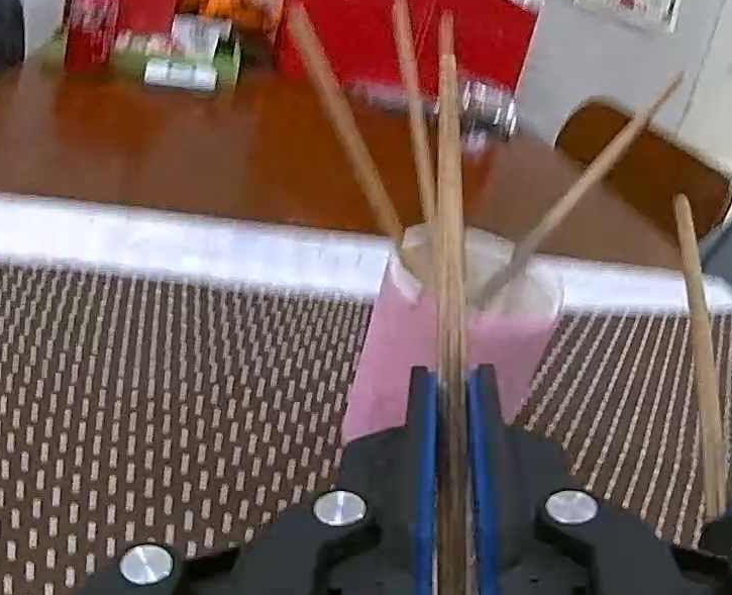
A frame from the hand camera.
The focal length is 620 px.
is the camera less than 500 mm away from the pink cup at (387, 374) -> Yep
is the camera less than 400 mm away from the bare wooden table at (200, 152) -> Nope
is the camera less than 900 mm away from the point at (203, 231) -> Yep
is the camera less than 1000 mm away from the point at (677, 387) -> Yep
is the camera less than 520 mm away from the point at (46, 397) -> Yep
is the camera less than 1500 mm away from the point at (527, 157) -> Yep
